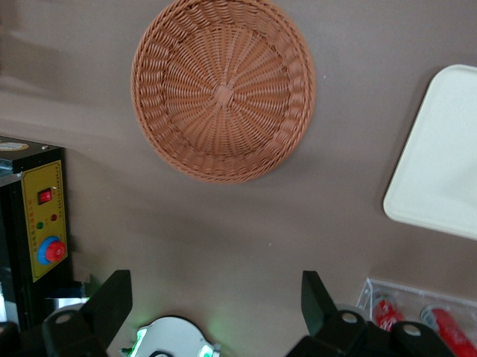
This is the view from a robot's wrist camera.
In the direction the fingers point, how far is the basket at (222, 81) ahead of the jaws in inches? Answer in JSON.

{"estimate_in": 14.0}

